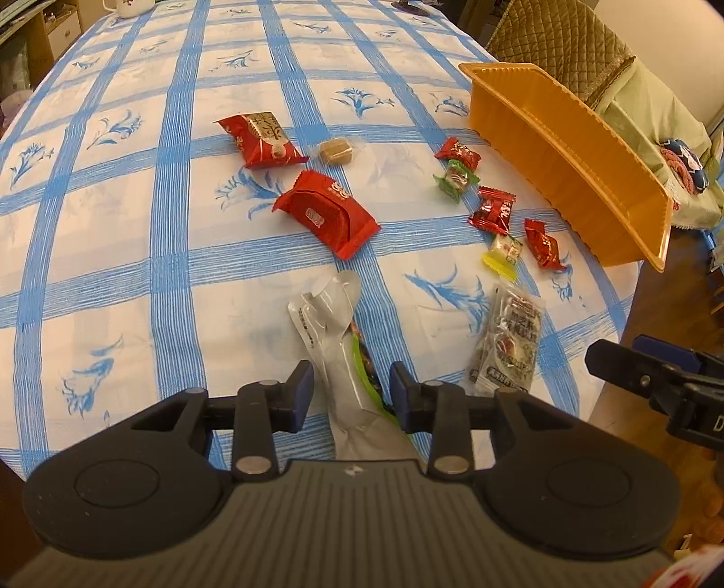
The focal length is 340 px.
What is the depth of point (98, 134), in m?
0.226
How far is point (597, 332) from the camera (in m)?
0.231
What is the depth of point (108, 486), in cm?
4.3
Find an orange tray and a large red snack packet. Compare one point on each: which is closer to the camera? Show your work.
Orange tray: pixel (619, 182), depth ≈ 32.8 cm
Large red snack packet: pixel (315, 201), depth ≈ 20.0 cm
Compare the depths: 20.0 < 32.8
Closer to the camera: large red snack packet
